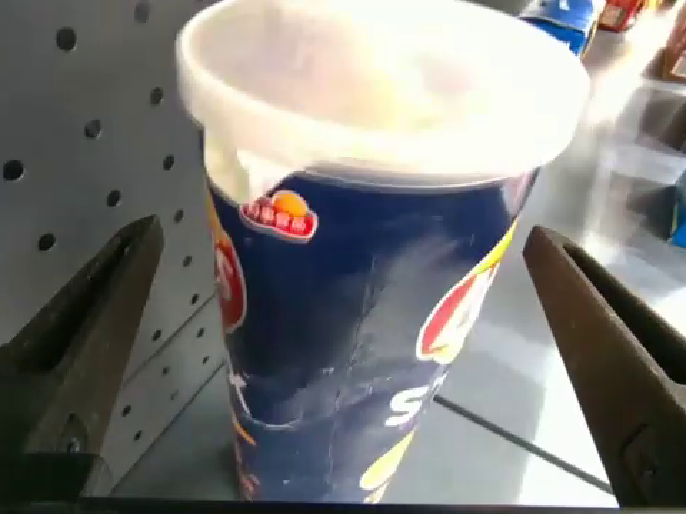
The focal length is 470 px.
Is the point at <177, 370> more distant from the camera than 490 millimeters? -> Nope
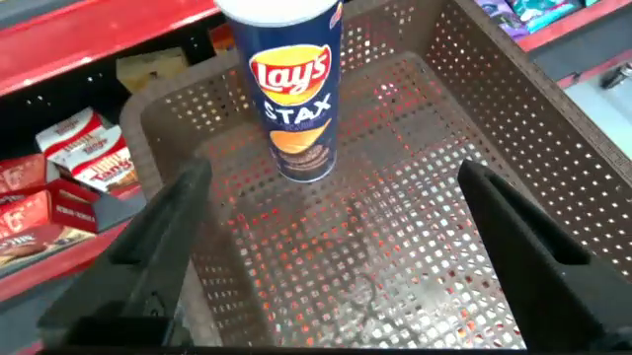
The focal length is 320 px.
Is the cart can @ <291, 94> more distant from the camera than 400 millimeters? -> Nope
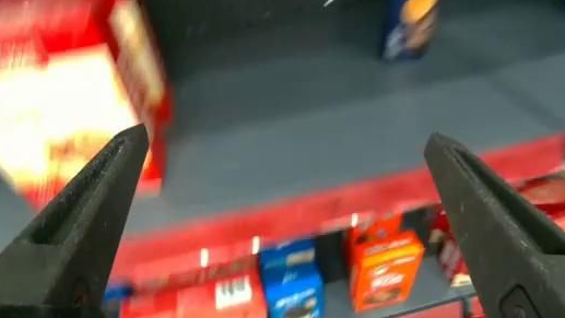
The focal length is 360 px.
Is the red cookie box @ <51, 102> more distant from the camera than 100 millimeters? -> Yep
